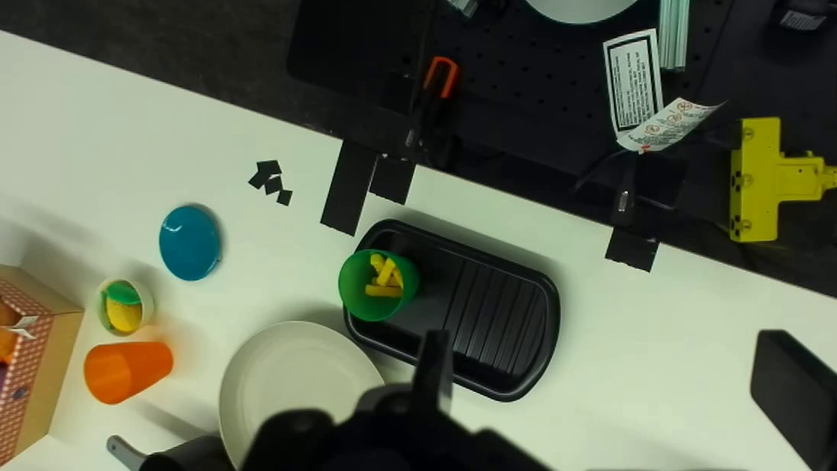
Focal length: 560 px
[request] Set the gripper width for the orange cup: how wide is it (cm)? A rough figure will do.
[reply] 7
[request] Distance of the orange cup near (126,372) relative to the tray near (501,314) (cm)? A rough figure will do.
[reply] 48
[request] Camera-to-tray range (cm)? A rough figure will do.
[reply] 64
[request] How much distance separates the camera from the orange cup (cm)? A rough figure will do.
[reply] 70
